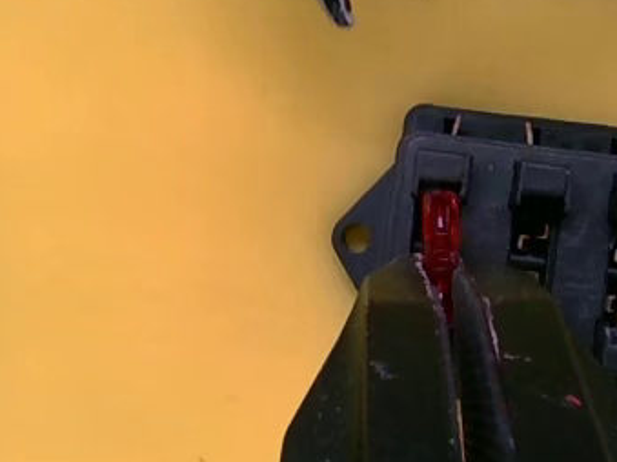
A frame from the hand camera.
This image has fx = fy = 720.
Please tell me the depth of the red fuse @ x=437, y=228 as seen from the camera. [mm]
Its depth is about 108 millimetres.
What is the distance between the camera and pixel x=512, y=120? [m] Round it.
Estimated at 0.12 metres.
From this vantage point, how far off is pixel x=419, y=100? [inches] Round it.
Close to 5 inches.
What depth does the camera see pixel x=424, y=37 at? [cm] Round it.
The camera is 13 centimetres from pixel x=424, y=37.
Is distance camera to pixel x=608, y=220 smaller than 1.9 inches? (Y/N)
N
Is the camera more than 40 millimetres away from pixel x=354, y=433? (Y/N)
Y
